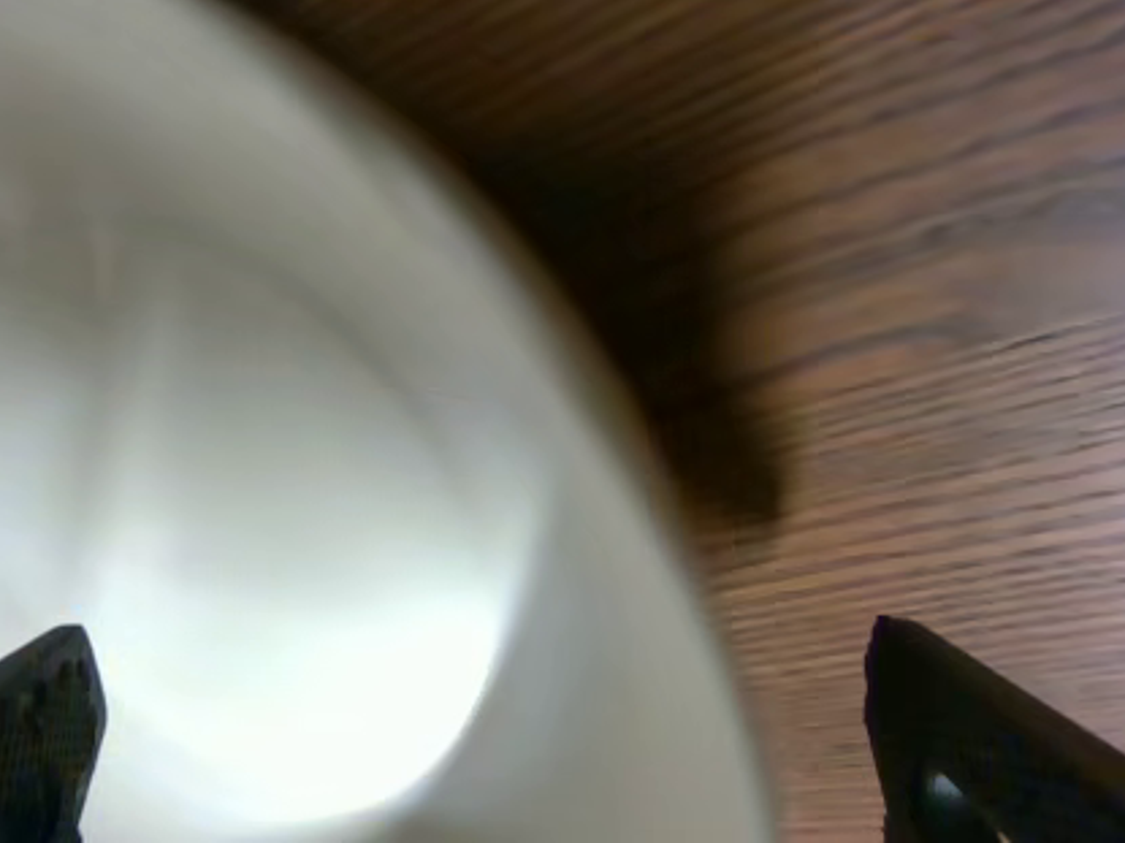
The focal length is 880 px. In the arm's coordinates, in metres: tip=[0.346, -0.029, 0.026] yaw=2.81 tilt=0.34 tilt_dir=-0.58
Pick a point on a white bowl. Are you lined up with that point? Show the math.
White bowl: pixel (88, 353)
Going straight down, the gripper lands at: (540, 526)
Error right in the picture ≈ -0.070 m
Error up in the picture ≈ 0.019 m
Picture right, in the arm's axes = (cos(yaw), sin(yaw)) = (cos(2.81), sin(2.81)) = (-0.946, 0.326)
Picture up, in the arm's axes = (-sin(yaw), cos(yaw)) = (-0.326, -0.946)
Move = error right * picture right + error up * picture up = -0.070 * (-0.946, 0.326) + 0.019 * (-0.326, -0.946) = (0.060, -0.041) m
Goal = tip + move = (0.346, -0.029) + (0.060, -0.041) = (0.406, -0.070) m
Distance to move = sqrt(0.060^2 + (-0.041)^2) = 0.073 m
Lined up (within 0.02 m)? 0.073 >= 0.02, so no
